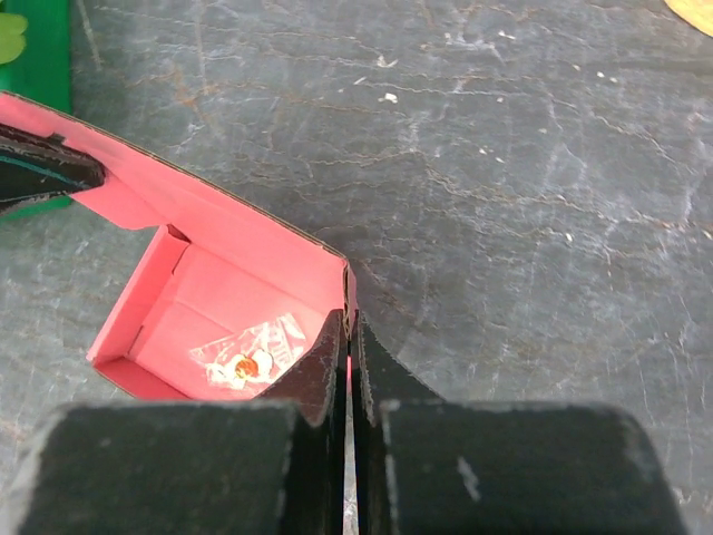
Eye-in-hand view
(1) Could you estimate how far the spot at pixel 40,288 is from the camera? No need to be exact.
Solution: The estimated depth of the spot at pixel 40,288 from the camera is 0.28m.
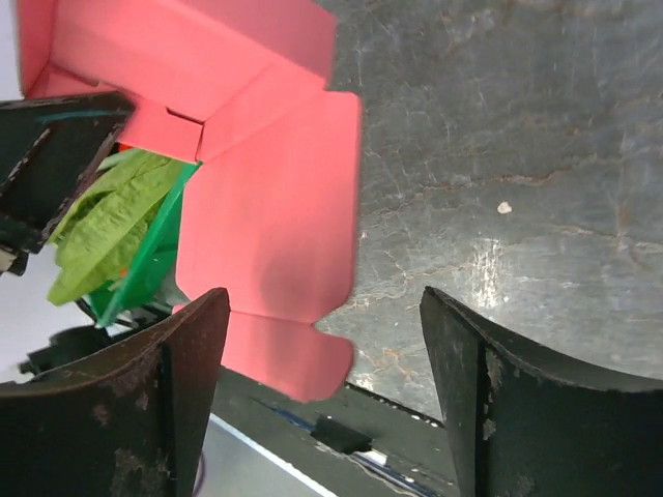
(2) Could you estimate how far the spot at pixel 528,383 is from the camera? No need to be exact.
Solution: The estimated depth of the spot at pixel 528,383 from the camera is 0.07m.
